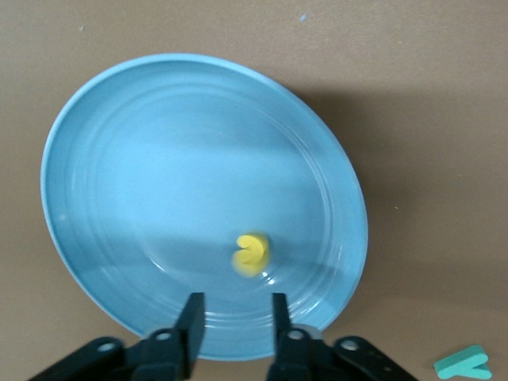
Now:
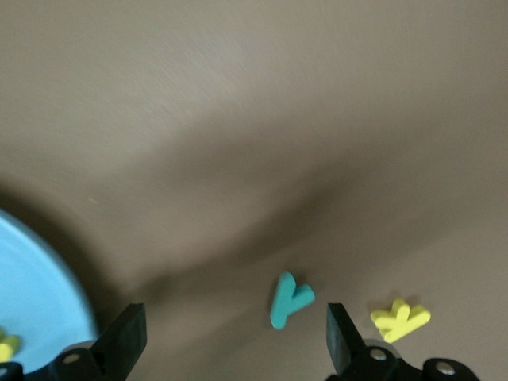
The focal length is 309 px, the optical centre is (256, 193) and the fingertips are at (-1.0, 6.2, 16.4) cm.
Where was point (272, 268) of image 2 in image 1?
[479, 333]
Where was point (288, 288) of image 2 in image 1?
[477, 360]
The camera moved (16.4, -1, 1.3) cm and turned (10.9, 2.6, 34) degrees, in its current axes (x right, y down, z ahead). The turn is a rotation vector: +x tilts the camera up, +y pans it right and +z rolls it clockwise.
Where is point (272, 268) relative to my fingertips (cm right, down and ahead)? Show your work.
In image 1: (479, 333)
Lens distortion: small
Corrected for the turn = (479, 333) rotated by (-10.9, -2.6, -34) degrees = (529, 244)
Parallax in x = 529 - 272 = 257 px
Pixels from centre = 529 - 256 = 273 px
Depth = (focal length × move right - pixels from centre × move ahead) / parallax = (309 × 16.4 - 273 × 1.3) / 257 = (5067.6 - 354.9) / 257 = 4712.7 / 257 = 18.3 cm
Right of the camera = (x - centre x) × depth / focal length = (272 - 256) × 18.3 / 309 = 0.9 cm
Down from the camera = (y - centre y) × depth / focal length = (268 - 193) × 18.3 / 309 = 4.4 cm
From the fingertips = (right, down, depth) - fingertips = (0.9, 4.4, 18.3) - (-1.0, 6.2, 16.4) = (1.9, -1.8, 1.9) cm
Would the fingertips close on that exact spot? no
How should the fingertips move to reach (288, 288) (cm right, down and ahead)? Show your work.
In image 1: (477, 360)
Lens distortion: small
Corrected for the turn = (477, 360) rotated by (-10.9, -2.6, -34) degrees = (548, 269)
Parallax in x = 548 - 288 = 260 px
Pixels from centre = 548 - 256 = 292 px
Depth = (focal length × move right - pixels from centre × move ahead) / parallax = (309 × 16.4 - 292 × 1.3) / 260 = (5067.6 - 379.6) / 260 = 4688 / 260 = 18.0 cm
Right of the camera = (x - centre x) × depth / focal length = (288 - 256) × 18.0 / 309 = 1.9 cm
Down from the camera = (y - centre y) × depth / focal length = (288 - 193) × 18.0 / 309 = 5.5 cm
From the fingertips = (right, down, depth) - fingertips = (1.9, 5.5, 18.0) - (-1.0, 6.2, 16.4) = (2.9, -0.7, 1.6) cm
Would the fingertips close on that exact spot? no
